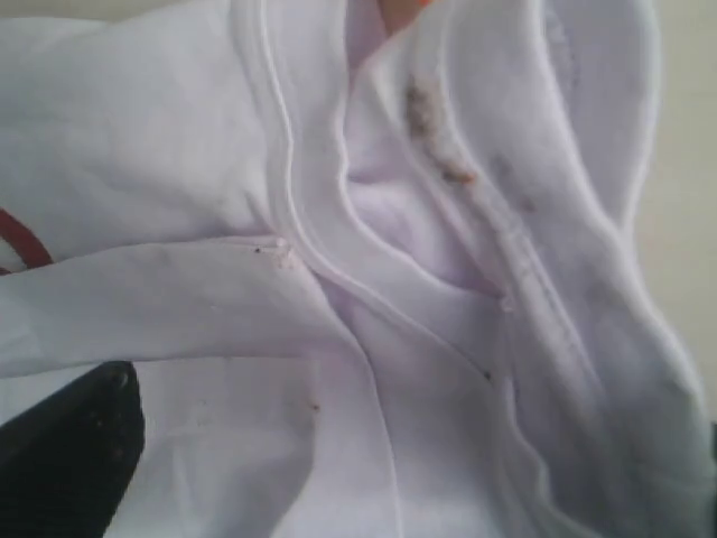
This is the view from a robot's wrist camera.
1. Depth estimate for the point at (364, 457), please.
roughly 148 millimeters
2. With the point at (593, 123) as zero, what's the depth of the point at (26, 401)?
roughly 87 millimeters
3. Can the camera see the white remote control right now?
nope
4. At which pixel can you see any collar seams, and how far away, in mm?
(448, 168), 108 millimeters
